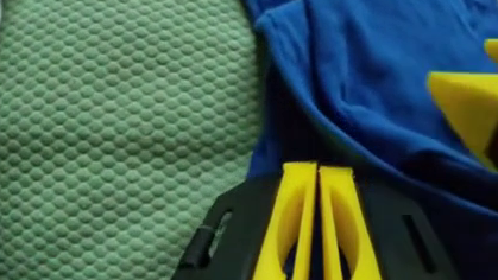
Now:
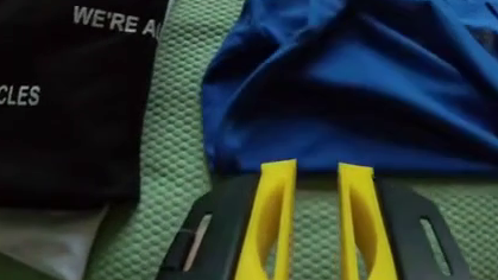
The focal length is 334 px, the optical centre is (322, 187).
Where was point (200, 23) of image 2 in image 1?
[33, 127]
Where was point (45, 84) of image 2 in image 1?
out of view
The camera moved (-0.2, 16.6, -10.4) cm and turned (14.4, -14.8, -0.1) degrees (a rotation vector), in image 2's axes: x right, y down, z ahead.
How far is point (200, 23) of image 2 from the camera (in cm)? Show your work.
Same point in image 1: (33, 127)
Lens distortion: too large to triangulate
Depth ≈ 28.8 cm
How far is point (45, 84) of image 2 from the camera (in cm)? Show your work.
Same point in image 1: out of view, so can't triangulate
Depth ≈ 17.8 cm
